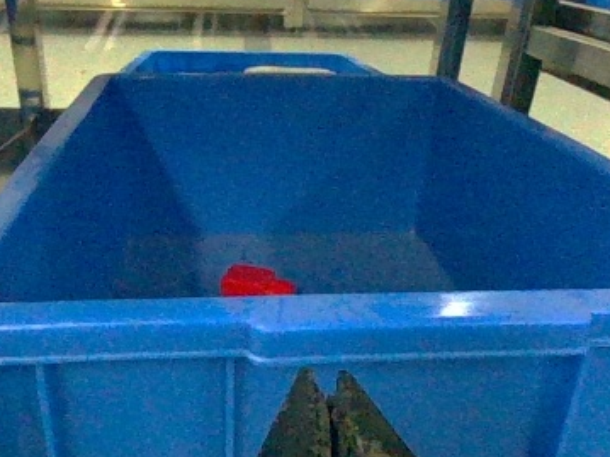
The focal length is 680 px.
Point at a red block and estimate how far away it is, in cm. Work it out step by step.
Location: (254, 279)
Opposite edges: (221, 280), (286, 280)
Apparent size = 286 − 221 = 65 px
True size ≈ 5.4 cm
Depth = focal length × true size ÷ apparent size = 680 × 5.4 ÷ 65 = 56.5 cm
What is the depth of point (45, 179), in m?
0.374
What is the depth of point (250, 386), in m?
0.246
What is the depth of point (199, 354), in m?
0.232
